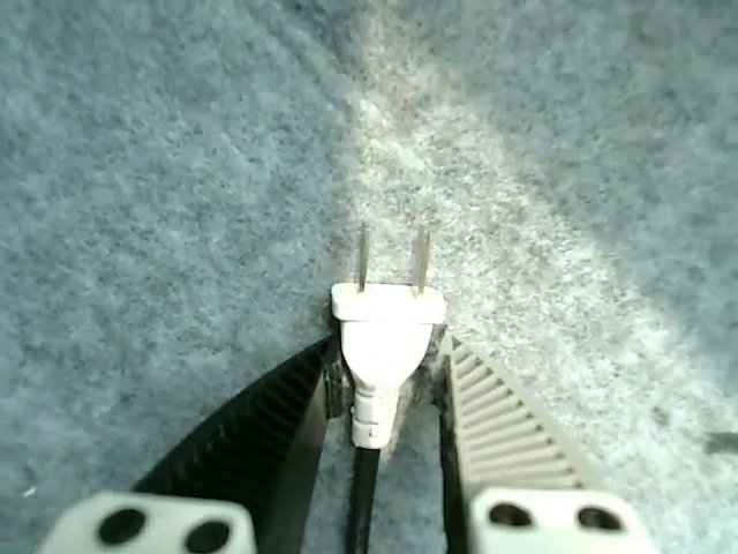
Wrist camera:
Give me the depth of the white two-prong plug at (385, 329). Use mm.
114 millimeters
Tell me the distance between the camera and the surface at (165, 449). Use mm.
123 millimeters
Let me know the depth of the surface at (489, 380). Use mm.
106 millimeters
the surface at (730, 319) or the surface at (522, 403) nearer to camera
The surface at (522, 403)
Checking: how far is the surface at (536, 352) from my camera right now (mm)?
125 millimeters
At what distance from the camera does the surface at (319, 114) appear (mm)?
109 millimeters
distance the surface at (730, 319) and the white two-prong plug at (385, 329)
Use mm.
86 millimeters
